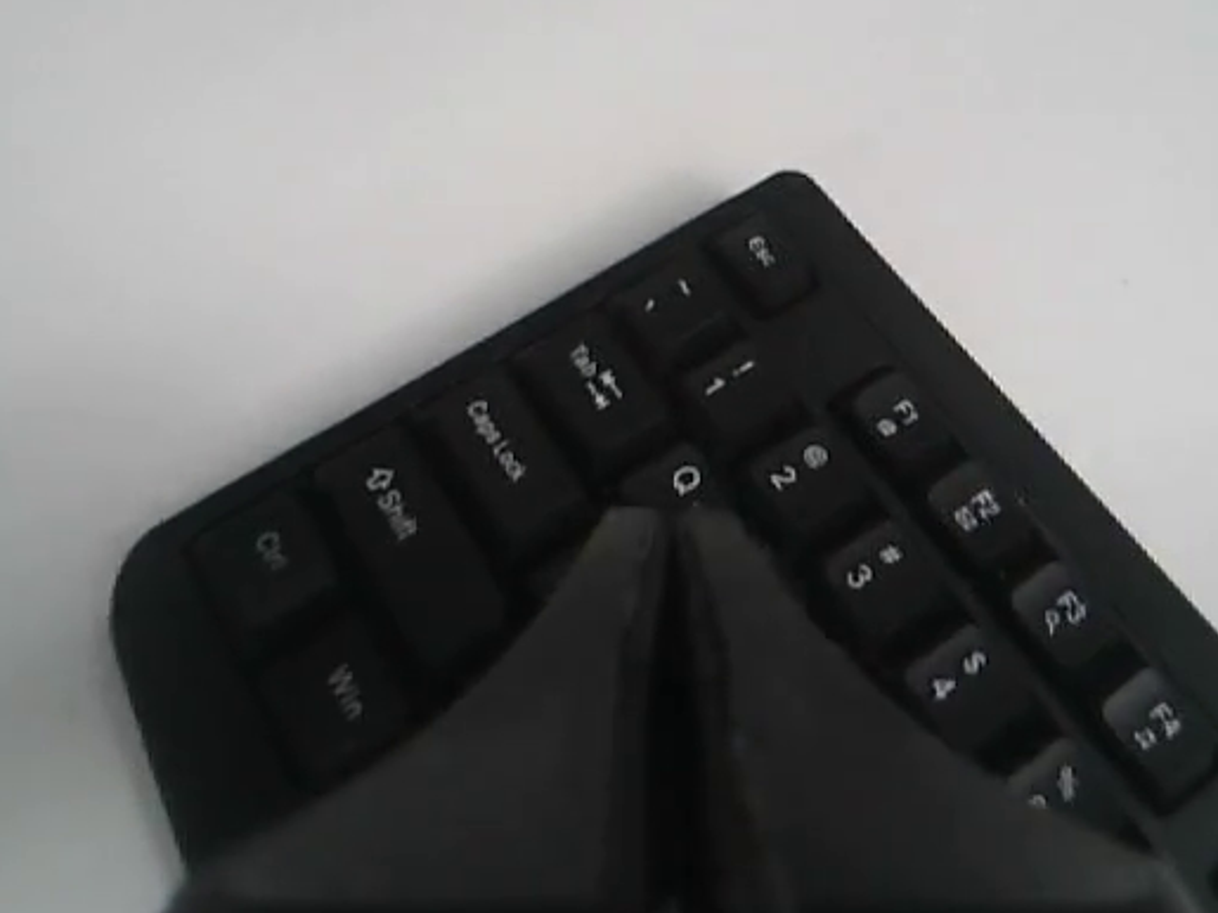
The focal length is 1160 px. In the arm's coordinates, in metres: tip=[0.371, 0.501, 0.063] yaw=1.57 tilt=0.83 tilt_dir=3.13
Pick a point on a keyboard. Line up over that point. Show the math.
Keyboard: pixel (753, 367)
Spot straight below the gripper: (646, 750)
Gap right in the image ≈ 0.017 m
Gap up in the image ≈ 0.059 m
Image right, in the arm's axes = (cos(yaw), sin(yaw)) = (cos(1.57), sin(1.57)) = (0.001, 1.000)
Image up, in the arm's axes = (-sin(yaw), cos(yaw)) = (-1.000, 0.001)
Move = gap right × image right + gap up × image up = 0.017 × (0.001, 1.000) + 0.059 × (-1.000, 0.001) = (-0.059, 0.017) m
Target = tip + move = (0.371, 0.501) + (-0.059, 0.017) = (0.312, 0.518) m
Length of the move = √((-0.059)² + 0.017²) = 0.061 m
Lined up already (within 0.02 m)? 0.061 ≥ 0.02, so no
